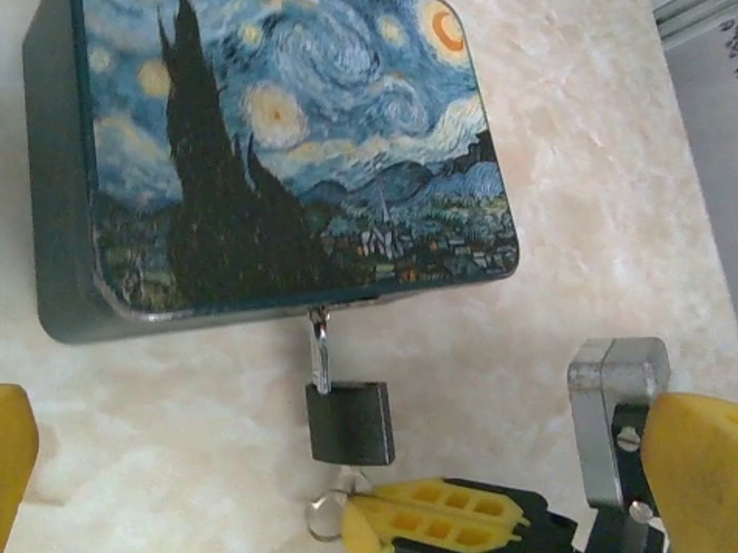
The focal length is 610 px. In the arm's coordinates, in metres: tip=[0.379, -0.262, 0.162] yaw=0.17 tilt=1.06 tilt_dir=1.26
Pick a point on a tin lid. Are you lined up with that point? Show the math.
Tin lid: pixel (291, 146)
Going straight down, the gripper lands at: (55, 446)
Gap right in the picture ≈ 0.035 m
Gap up in the picture ≈ 0.089 m
Picture right, in the arm's axes = (cos(yaw), sin(yaw)) = (cos(0.17), sin(0.17)) = (0.986, 0.169)
Picture up, in the arm's axes = (-sin(yaw), cos(yaw)) = (-0.169, 0.986)
Move = gap right × picture right + gap up × picture up = 0.035 × (0.986, 0.169) + 0.089 × (-0.169, 0.986) = (0.019, 0.094) m
Goal = tip + move = (0.379, -0.262) + (0.019, 0.094) = (0.398, -0.168) m
Length of the move = √(0.019² + 0.094²) = 0.096 m
Lined up (within 0.02 m)? 0.096 ≥ 0.02, so no
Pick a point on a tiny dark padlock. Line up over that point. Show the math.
Tiny dark padlock: pixel (350, 417)
Going straight down, the gripper lands at: (55, 446)
Gap right in the picture ≈ 0.090 m
Gap up in the picture ≈ 0.013 m
Picture right, in the arm's axes = (cos(yaw), sin(yaw)) = (cos(0.17), sin(0.17)) = (0.986, 0.169)
Picture up, in the arm's axes = (-sin(yaw), cos(yaw)) = (-0.169, 0.986)
Move = gap right × picture right + gap up × picture up = 0.090 × (0.986, 0.169) + 0.013 × (-0.169, 0.986) = (0.087, 0.028) m
Goal = tip + move = (0.379, -0.262) + (0.087, 0.028) = (0.466, -0.234) m
Length of the move = √(0.087² + 0.028²) = 0.091 m
Already lined up (within 0.02 m)? 0.091 ≥ 0.02, so no
